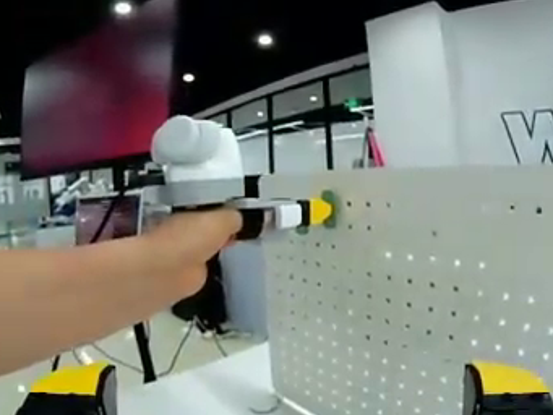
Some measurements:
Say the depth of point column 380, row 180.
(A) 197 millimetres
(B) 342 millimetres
B
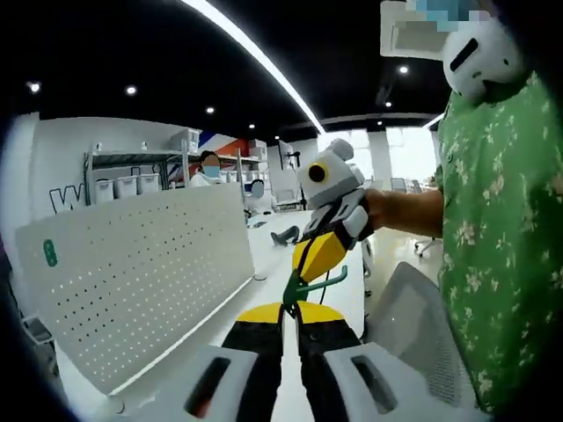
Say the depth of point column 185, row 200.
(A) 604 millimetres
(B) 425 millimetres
B
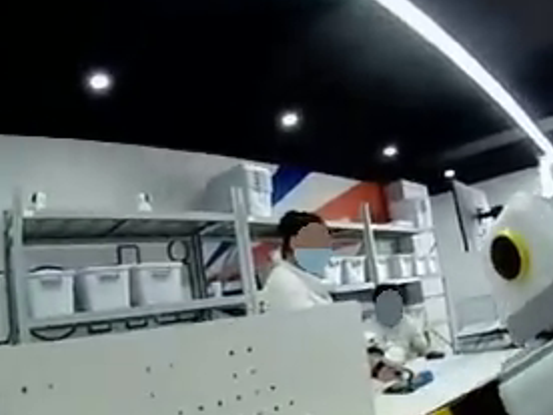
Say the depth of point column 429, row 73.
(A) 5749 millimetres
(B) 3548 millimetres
B
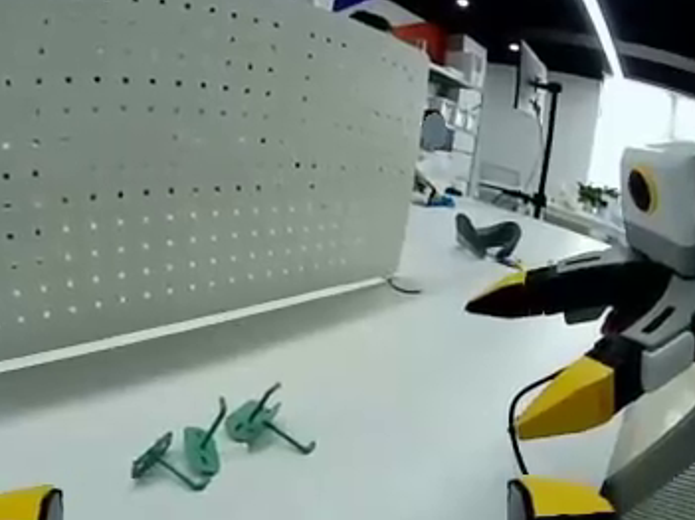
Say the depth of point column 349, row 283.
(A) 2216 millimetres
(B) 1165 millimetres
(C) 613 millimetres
C
